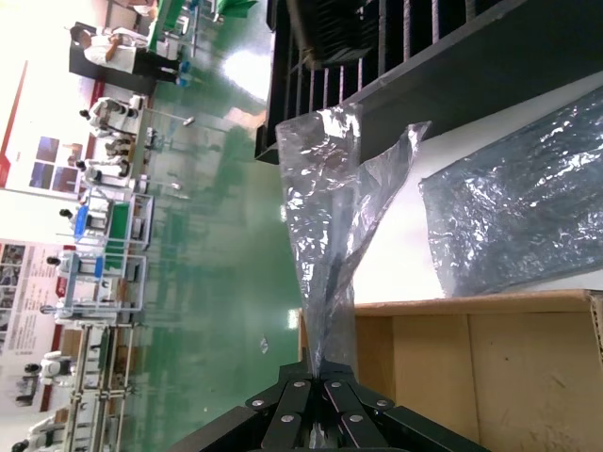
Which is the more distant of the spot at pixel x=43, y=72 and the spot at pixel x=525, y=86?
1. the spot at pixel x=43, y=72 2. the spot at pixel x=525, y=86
1
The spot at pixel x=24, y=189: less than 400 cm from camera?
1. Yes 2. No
2
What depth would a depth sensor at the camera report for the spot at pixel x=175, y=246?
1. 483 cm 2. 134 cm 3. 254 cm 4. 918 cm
1
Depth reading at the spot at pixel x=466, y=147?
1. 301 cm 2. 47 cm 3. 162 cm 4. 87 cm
2
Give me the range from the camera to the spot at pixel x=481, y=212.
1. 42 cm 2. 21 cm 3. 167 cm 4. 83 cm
1
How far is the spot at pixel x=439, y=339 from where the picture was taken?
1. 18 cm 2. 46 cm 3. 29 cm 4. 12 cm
2
